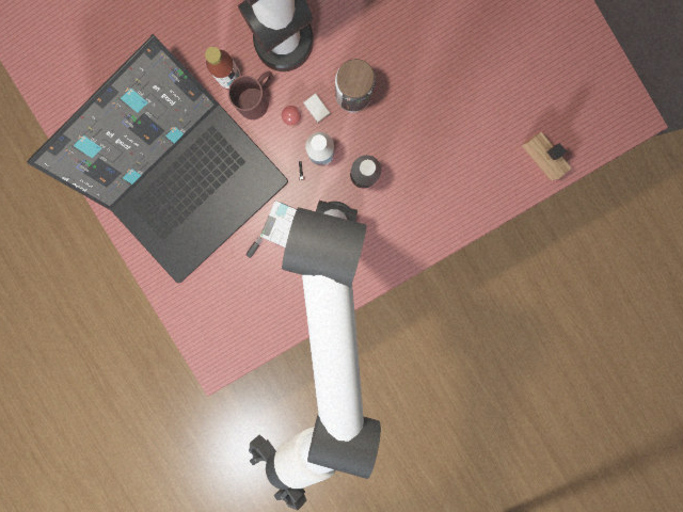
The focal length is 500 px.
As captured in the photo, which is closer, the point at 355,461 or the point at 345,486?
the point at 355,461

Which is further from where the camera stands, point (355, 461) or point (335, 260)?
point (355, 461)

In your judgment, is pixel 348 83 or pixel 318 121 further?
pixel 318 121

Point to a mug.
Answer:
[250, 95]

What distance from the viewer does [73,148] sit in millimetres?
963

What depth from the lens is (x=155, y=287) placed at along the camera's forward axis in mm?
1138

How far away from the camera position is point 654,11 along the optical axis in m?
0.975

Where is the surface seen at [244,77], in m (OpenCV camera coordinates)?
(-0.199, -0.368, 1.018)

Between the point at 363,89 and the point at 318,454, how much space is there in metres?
0.681

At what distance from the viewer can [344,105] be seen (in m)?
1.061

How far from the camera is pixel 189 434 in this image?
1.862 m

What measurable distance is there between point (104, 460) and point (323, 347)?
172.0 cm

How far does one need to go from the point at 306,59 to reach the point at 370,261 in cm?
46.9

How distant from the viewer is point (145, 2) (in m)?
1.093

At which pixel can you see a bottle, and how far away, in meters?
(320,148), 0.974 meters

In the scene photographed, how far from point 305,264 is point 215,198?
65.1 centimetres

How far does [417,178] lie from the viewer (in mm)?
1125

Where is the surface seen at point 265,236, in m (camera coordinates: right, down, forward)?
(-0.155, -0.040, 1.003)

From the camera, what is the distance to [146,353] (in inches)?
72.42
